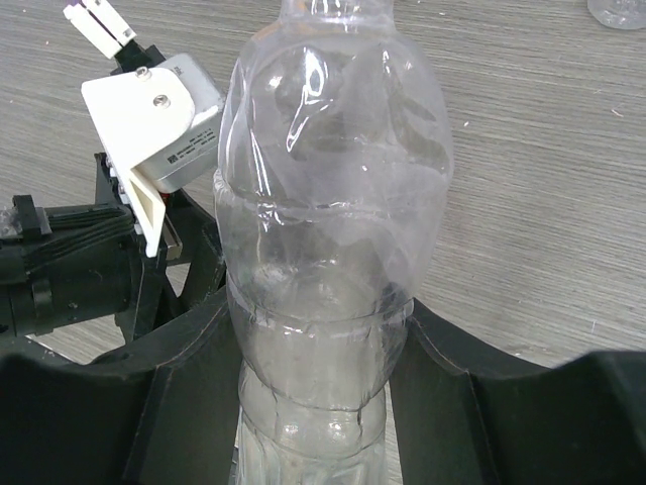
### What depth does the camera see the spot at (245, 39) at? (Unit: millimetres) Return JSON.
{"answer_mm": 345}

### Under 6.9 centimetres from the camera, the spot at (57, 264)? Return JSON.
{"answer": false}

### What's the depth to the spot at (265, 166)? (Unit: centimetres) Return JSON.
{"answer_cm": 9.7}

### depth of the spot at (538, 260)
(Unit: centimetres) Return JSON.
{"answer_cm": 26.4}

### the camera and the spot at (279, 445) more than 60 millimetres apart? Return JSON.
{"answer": true}

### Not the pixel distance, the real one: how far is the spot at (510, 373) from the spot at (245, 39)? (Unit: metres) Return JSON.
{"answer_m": 0.358}

